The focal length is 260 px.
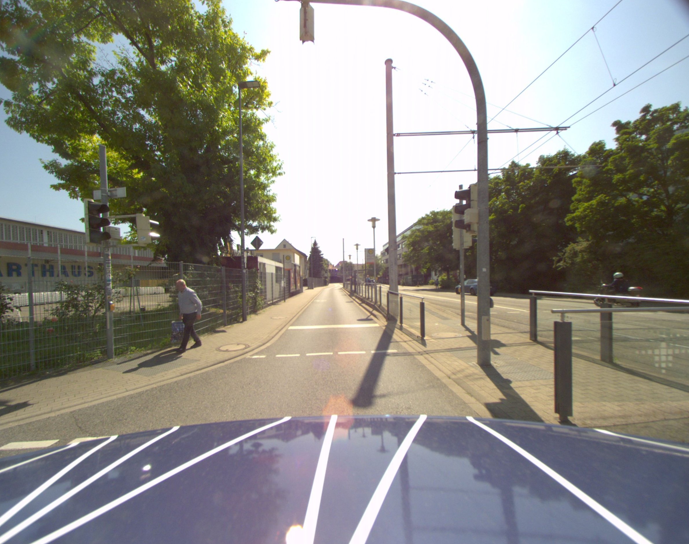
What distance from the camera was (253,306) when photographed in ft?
40.7

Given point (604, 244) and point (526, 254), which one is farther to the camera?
point (526, 254)

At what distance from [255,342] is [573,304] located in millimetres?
15233

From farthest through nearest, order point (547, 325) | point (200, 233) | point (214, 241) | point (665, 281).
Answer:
point (665, 281) > point (214, 241) > point (200, 233) > point (547, 325)

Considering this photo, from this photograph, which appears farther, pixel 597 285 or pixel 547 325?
pixel 597 285

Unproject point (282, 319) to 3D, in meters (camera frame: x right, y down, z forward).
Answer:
(-2.77, 2.10, 11.40)

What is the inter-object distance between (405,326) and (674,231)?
14.9m

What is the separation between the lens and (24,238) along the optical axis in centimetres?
2600

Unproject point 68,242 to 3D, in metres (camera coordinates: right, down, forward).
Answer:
(-33.09, -3.54, 30.35)

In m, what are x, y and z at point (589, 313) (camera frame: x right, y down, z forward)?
(8.85, 1.51, 9.90)

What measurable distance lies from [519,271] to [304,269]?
54.1 metres

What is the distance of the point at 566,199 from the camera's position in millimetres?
23415

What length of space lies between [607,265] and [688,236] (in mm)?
4275

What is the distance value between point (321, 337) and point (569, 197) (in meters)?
26.5

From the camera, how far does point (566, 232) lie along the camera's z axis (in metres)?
24.6

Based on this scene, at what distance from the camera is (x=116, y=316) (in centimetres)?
561

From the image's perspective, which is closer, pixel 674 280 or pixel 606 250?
pixel 674 280

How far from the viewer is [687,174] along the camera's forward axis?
12871 millimetres

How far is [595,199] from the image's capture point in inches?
599

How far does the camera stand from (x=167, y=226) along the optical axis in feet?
39.1

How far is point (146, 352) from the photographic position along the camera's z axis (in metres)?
6.00

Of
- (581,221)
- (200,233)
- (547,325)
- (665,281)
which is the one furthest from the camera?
(581,221)

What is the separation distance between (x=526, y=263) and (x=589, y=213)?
7510 mm
